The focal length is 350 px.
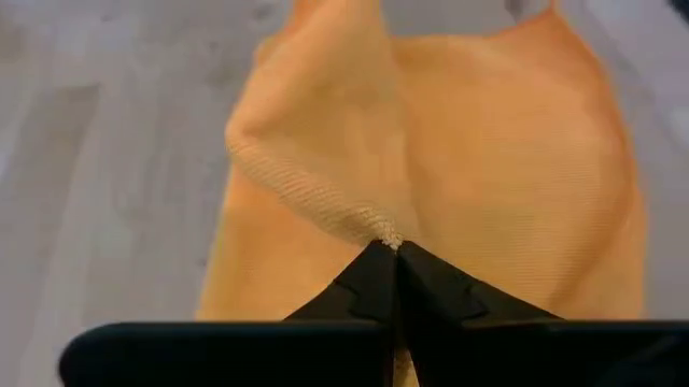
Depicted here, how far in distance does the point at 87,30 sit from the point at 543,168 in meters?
0.38

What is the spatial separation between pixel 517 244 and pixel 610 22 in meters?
0.19

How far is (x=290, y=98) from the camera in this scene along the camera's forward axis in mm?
149

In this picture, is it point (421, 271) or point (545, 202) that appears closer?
point (421, 271)

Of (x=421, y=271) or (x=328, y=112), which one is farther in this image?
(x=328, y=112)

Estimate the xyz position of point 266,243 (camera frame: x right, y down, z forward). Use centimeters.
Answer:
(-4.2, 2.4, 18.0)

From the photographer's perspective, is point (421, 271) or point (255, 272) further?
point (255, 272)

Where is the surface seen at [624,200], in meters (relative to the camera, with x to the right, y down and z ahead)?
(0.141, 0.002, 0.175)

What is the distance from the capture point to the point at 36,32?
314 mm

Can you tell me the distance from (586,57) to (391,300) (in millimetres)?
238

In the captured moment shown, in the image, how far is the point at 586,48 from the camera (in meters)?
0.23

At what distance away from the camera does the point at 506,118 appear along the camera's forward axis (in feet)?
0.66

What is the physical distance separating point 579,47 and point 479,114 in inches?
3.55

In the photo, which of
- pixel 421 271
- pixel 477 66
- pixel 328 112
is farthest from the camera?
pixel 477 66

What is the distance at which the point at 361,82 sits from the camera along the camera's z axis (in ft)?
0.56

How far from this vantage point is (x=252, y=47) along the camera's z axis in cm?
27.0

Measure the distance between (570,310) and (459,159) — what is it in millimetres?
89

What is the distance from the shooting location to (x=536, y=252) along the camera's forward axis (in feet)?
0.54

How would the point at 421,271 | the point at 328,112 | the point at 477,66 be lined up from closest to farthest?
1. the point at 421,271
2. the point at 328,112
3. the point at 477,66

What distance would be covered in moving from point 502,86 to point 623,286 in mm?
125

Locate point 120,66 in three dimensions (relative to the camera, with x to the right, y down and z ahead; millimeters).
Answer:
(-183, -105, 277)

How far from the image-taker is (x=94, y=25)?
310 millimetres

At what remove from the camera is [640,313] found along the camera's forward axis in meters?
0.15
